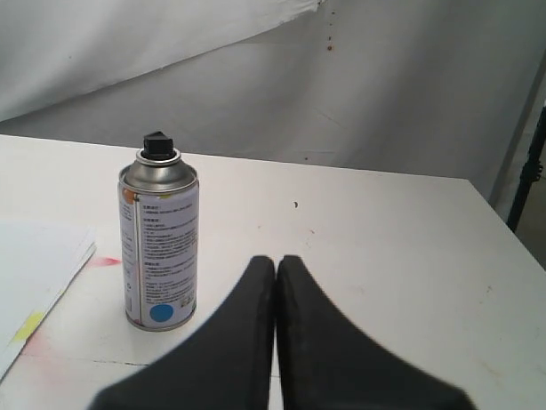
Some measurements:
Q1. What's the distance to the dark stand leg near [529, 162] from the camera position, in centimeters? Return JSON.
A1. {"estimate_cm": 103.0}

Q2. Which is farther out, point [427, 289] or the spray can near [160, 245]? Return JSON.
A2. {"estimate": "point [427, 289]"}

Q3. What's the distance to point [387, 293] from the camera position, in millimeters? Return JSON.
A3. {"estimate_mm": 449}

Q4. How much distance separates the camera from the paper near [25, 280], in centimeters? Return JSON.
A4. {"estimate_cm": 40.4}

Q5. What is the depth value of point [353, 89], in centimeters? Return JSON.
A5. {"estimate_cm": 95.3}

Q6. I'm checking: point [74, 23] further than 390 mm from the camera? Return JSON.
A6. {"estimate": true}

